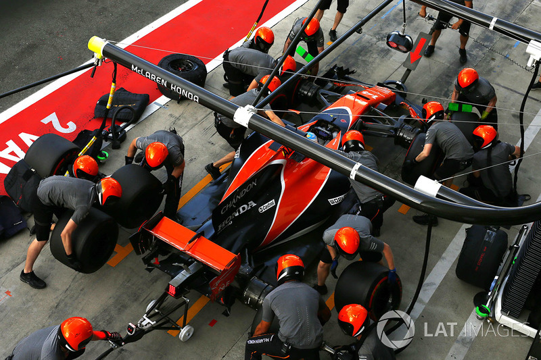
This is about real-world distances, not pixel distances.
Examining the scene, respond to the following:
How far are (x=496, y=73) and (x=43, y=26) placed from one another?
9.17 meters

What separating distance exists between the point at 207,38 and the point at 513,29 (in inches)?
267

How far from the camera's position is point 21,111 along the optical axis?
9.72m

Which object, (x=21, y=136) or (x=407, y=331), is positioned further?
(x=21, y=136)

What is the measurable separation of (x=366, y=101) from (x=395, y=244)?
2296mm

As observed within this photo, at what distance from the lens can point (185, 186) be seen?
8.48m

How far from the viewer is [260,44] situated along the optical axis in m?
9.51

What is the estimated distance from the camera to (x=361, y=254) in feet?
22.2

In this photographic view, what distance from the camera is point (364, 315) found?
571 cm

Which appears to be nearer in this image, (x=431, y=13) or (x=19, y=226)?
(x=19, y=226)

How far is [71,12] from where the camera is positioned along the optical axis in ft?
39.2

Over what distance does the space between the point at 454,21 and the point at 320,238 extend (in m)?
6.61

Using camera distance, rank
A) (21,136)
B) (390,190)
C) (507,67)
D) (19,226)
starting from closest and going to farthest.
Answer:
(390,190) → (19,226) → (21,136) → (507,67)

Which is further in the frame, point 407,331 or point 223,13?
point 223,13

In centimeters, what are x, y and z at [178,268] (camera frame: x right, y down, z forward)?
(-110, 106, 671)

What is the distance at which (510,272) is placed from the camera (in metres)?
6.88

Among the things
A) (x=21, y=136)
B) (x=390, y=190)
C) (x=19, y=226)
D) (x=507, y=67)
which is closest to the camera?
(x=390, y=190)

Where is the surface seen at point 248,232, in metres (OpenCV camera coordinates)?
(-0.28, 0.66, 7.08)

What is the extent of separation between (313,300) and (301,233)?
68.2 inches

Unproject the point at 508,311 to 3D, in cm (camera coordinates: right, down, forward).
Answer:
(285, 158, 670)

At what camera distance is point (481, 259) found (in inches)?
276

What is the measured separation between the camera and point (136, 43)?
11.2 meters

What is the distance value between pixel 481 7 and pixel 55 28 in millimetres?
9216
